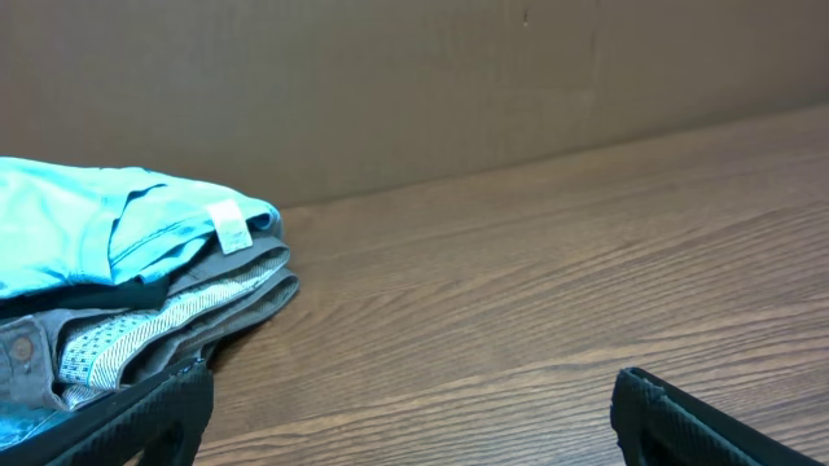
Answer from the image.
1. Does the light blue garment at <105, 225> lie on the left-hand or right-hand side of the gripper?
left
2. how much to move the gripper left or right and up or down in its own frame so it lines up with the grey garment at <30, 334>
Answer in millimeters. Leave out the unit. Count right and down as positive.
(-239, 98)
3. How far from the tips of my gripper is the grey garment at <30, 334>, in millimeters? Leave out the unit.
291
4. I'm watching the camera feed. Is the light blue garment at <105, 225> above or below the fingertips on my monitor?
above
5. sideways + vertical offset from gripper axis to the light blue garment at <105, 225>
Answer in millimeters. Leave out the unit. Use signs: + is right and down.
(-229, 58)
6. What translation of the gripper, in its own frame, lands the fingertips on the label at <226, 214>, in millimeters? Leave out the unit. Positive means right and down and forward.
(-170, 76, 273)
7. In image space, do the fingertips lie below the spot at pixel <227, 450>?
no
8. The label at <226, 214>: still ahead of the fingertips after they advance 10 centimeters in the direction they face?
yes
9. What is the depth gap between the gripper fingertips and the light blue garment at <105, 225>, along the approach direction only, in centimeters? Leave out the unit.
20.8
